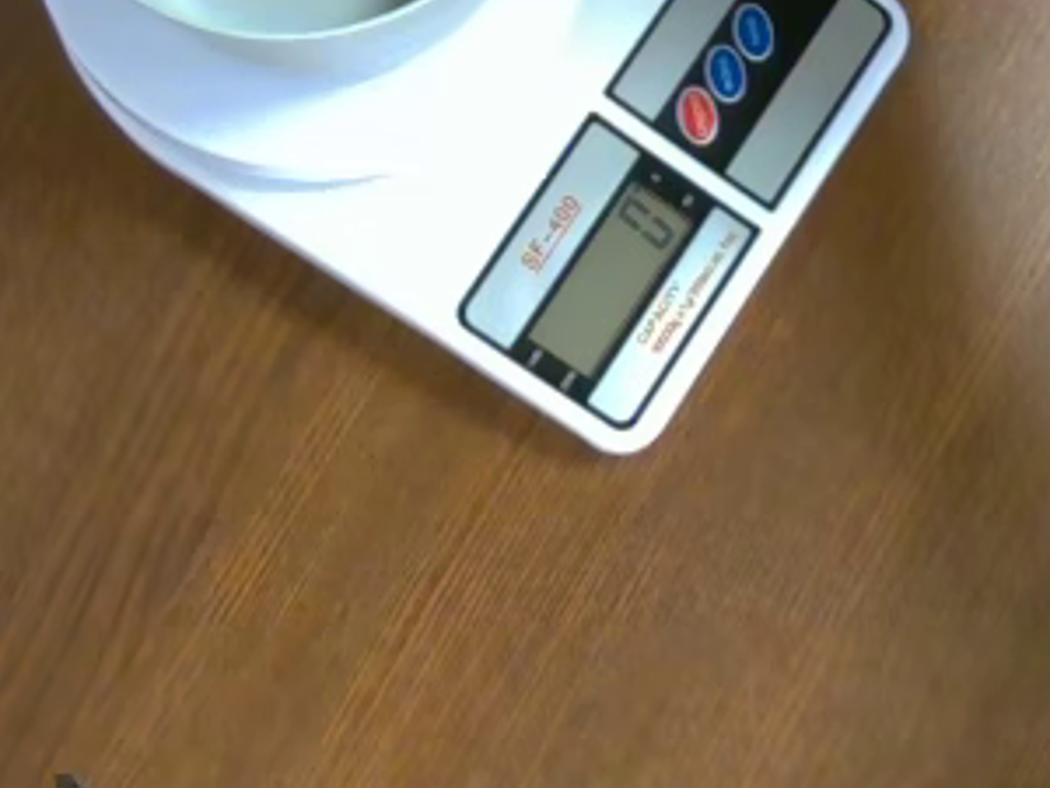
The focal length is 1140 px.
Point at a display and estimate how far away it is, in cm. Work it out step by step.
Location: (638, 239)
Endpoints: (558, 359), (663, 201)
Size in the image = √((663 − 558)² + (359 − 201)²) = 190 px
Real size ≈ 5.2 cm
Distance = focal length × real size / size in the image = 1140 × 5.2 / 190 = 31.2 cm
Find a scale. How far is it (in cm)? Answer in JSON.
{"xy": [544, 187], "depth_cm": 30.3}
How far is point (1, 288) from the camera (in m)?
0.315
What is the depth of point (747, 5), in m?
0.314
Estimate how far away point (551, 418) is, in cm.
31.9
